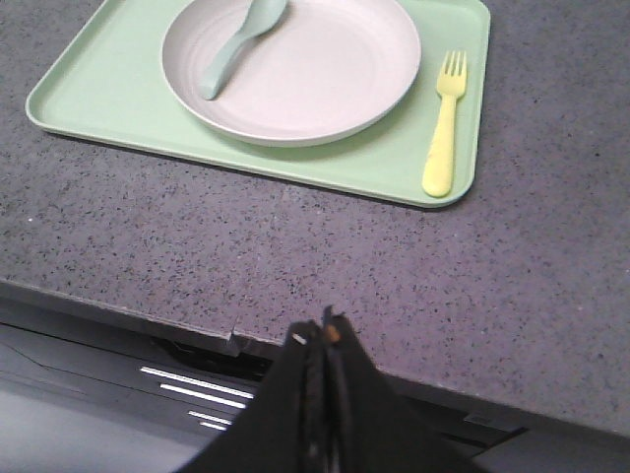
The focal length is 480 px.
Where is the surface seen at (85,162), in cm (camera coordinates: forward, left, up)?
(39.3, 18.3, 5.1)

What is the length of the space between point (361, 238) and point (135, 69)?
269 mm

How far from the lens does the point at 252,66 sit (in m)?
0.447

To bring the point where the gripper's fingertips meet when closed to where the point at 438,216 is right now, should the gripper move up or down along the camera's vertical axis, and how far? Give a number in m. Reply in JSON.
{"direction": "up", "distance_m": 0.038}

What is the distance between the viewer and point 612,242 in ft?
1.138

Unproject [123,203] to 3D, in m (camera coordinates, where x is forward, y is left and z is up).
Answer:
(0.371, 0.144, 0.016)

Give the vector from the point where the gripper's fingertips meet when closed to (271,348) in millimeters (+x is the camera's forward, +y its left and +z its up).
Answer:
(200, 30, -48)

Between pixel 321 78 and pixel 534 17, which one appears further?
pixel 534 17

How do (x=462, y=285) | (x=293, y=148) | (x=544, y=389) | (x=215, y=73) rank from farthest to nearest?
(x=215, y=73)
(x=293, y=148)
(x=462, y=285)
(x=544, y=389)

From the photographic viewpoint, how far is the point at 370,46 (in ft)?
1.509

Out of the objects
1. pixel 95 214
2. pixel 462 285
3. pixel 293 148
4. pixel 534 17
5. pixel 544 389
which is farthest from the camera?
pixel 534 17

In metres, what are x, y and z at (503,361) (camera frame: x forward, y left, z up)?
(0.303, -0.119, -0.084)

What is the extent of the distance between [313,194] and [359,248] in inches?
2.31

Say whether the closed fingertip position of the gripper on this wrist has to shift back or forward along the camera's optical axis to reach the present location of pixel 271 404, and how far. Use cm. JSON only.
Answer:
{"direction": "back", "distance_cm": 3.8}

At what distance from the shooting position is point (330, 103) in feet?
1.381

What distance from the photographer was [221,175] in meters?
0.385

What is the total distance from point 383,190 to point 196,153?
0.504ft

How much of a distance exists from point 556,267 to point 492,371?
9.1 cm

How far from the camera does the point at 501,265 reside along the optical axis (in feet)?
1.111

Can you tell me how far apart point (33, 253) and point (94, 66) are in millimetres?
197

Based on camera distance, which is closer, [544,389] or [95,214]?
[544,389]

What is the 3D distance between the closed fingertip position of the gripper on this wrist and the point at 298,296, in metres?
0.212

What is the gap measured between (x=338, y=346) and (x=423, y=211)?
0.917ft

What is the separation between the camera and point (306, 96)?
426 millimetres

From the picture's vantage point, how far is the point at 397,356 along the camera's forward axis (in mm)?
305

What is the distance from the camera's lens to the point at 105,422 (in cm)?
116.2
